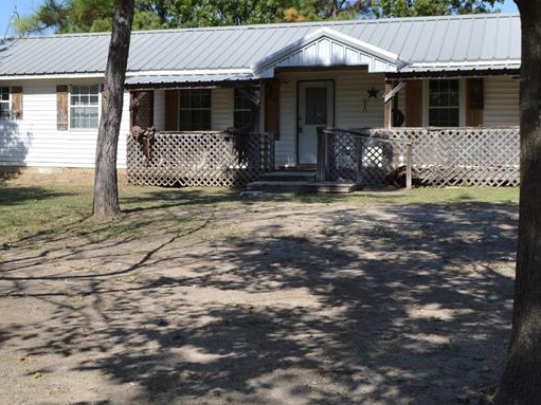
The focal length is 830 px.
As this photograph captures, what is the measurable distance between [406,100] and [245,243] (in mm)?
11628

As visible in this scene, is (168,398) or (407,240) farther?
(407,240)

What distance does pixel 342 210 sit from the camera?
13731 millimetres

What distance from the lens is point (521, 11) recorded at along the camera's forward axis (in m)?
4.69

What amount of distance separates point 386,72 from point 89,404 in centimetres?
1598

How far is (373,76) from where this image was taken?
22168 millimetres

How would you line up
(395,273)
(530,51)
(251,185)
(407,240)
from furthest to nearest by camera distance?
(251,185) → (407,240) → (395,273) → (530,51)

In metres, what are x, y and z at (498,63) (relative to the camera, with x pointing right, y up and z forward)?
(5.33, 3.28, 19.95)

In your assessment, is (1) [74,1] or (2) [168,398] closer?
(2) [168,398]

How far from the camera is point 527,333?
4.76 meters

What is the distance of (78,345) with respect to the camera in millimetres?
6189

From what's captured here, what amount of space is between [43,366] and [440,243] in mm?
6329

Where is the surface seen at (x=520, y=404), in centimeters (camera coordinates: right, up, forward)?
(137, -111, 477)

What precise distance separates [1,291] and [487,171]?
44.3 feet

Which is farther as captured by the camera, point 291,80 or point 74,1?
point 291,80

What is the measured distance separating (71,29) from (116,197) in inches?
1120

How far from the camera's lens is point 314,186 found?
59.3 feet

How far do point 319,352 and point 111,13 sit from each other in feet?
37.9

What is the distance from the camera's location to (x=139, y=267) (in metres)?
9.39

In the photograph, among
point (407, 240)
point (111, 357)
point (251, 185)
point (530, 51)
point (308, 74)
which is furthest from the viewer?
point (308, 74)

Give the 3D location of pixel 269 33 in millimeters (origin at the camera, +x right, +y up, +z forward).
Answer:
(-37, 5079, 24780)

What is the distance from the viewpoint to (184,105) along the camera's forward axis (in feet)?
76.6

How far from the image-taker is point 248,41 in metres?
24.3
